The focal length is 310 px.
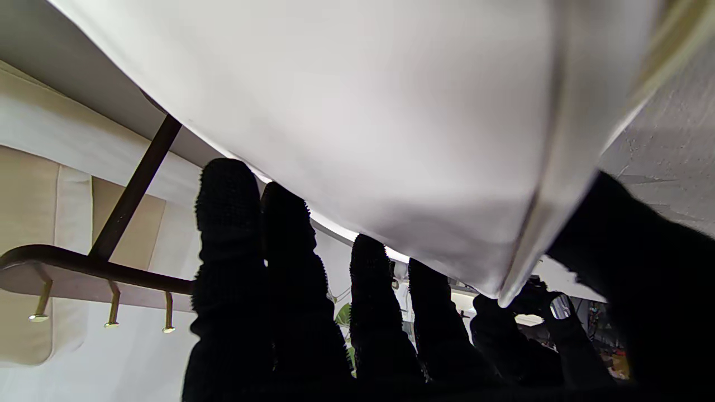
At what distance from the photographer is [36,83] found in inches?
13.34

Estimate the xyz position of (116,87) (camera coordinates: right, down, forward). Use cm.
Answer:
(-25.2, -11.2, 30.7)

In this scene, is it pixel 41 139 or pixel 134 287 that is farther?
pixel 41 139

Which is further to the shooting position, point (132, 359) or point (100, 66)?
point (132, 359)

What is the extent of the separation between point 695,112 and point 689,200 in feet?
0.39

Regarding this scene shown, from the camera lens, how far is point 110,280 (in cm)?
24.9

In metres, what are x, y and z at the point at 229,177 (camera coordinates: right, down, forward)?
(-0.038, -0.006, 0.085)

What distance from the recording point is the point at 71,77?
0.31m

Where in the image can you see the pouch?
(363, 111)

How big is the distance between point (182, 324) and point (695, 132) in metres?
0.62

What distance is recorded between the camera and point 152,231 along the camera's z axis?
457mm

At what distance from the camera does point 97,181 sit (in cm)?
39.4

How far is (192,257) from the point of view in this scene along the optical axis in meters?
0.52

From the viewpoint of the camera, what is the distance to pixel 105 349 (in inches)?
15.17

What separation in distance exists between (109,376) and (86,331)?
74 millimetres

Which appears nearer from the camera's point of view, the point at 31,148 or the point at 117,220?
the point at 117,220

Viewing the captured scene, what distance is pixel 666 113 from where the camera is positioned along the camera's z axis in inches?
6.10

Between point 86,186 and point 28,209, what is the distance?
0.06m
